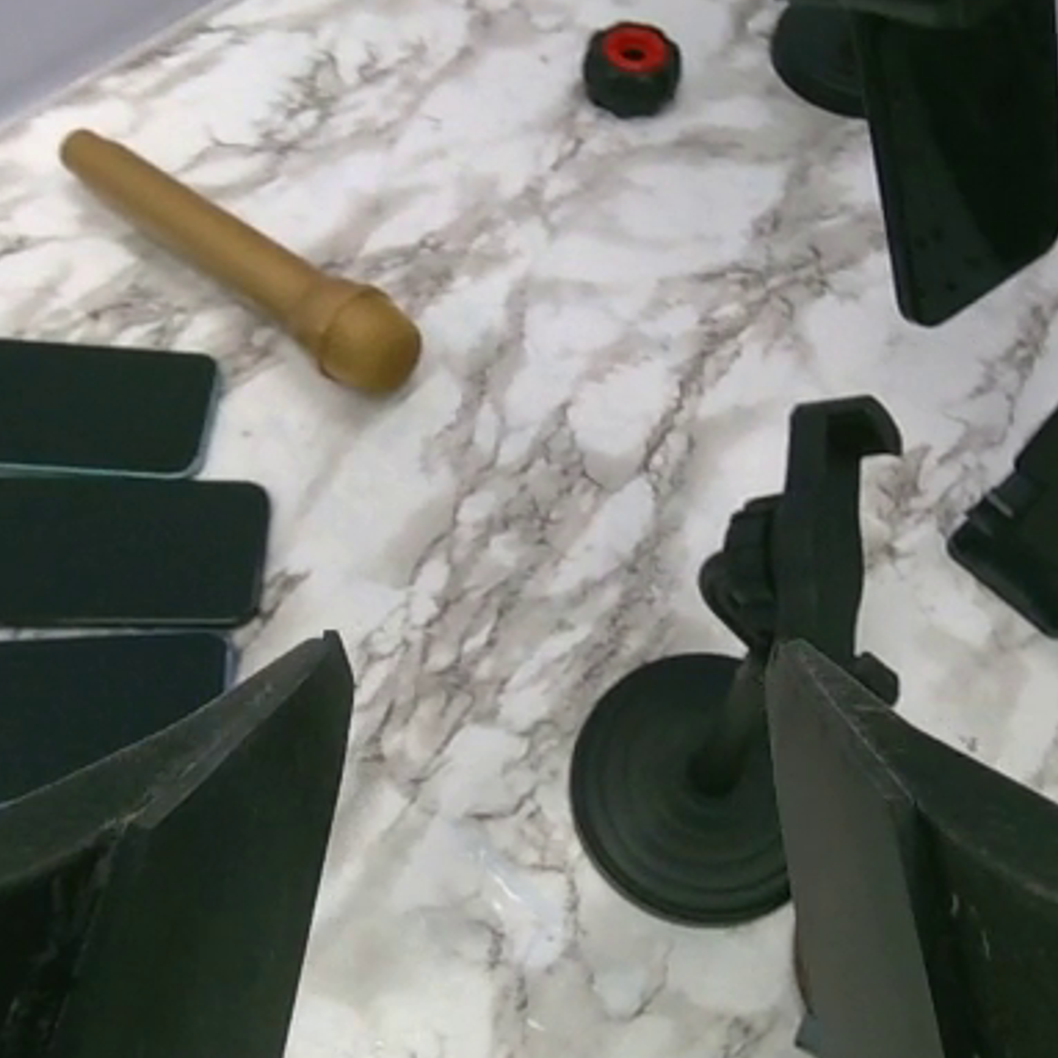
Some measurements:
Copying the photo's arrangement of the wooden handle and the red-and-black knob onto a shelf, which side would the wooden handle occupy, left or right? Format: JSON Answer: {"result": "left"}
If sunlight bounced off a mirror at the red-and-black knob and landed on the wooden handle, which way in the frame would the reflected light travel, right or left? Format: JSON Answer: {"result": "left"}
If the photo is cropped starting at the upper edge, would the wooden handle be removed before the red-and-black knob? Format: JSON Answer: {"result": "no"}
